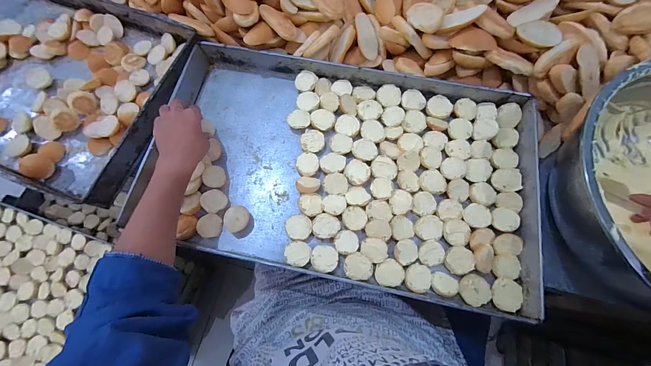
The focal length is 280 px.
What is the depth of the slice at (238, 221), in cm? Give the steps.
Edges: (236, 205), (236, 233)
True size ≈ 4.6 cm
Size in the image = 233 − 205 = 28 px
Depth = focal length × true size / size in the image = 280 × 4.6 / 28 = 46.0 cm
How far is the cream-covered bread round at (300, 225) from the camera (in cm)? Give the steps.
Edges: (284, 227), (312, 227)
True size ≈ 4.5 cm
Size in the image = 312 − 284 = 28 px
Depth = focal length × true size / size in the image = 280 × 4.5 / 28 = 45.0 cm
